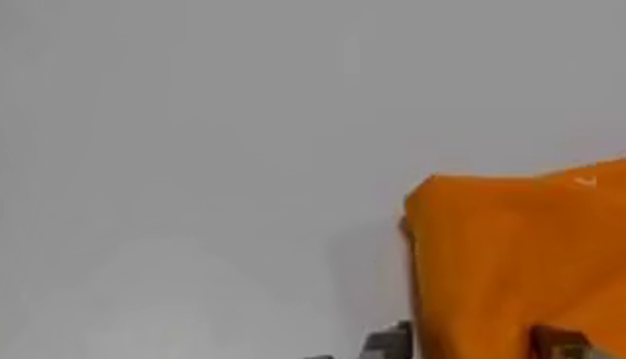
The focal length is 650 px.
Query: what is distance of the surface at column 571, row 229 to the camera
Answer in a sentence.
Result: It's roughly 260 millimetres from the lens.
Query: The surface at column 370, row 285 vs the surface at column 24, row 46: is the first one farther from the camera? True or false?
Result: false
Query: Give me the depth of the surface at column 265, row 109. Answer in a sentence.
Result: I'd say 293 millimetres.
